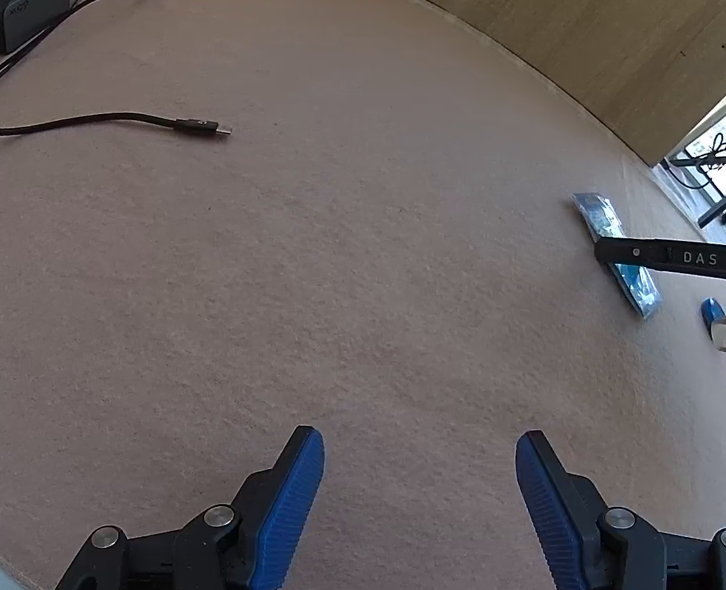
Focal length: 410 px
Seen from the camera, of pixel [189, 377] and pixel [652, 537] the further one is pixel [189, 377].
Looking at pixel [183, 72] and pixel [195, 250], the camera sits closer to pixel [195, 250].
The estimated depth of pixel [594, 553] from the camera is 2.3 in.
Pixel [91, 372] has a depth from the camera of 4.9 in.
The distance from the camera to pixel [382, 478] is 5.7 in.
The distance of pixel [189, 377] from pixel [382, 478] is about 3.2 in.
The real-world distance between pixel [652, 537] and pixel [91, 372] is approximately 6.7 in.
